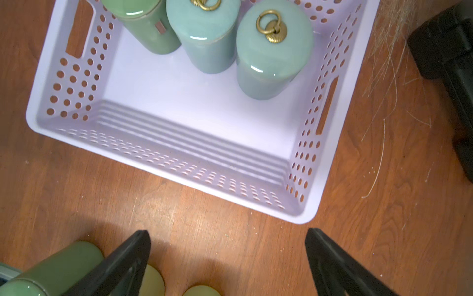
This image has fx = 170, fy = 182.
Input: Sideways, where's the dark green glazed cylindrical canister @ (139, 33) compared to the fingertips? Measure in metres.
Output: With respect to the gripper tips, the lateral displacement of the dark green glazed cylindrical canister @ (139, 33) is 0.115m to the left.
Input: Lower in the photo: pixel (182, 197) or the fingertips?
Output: The fingertips are lower in the photo.
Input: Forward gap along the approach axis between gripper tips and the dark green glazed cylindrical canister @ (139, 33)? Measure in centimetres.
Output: The approach depth from the fingertips to the dark green glazed cylindrical canister @ (139, 33) is about 18.3cm.
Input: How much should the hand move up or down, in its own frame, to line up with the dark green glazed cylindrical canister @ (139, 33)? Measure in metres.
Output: The TCP, moving up or down in gripper coordinates to center on the dark green glazed cylindrical canister @ (139, 33), needs to go 0.112m up.
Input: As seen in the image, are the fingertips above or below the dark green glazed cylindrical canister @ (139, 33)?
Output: The fingertips appear below the dark green glazed cylindrical canister @ (139, 33) in the image.
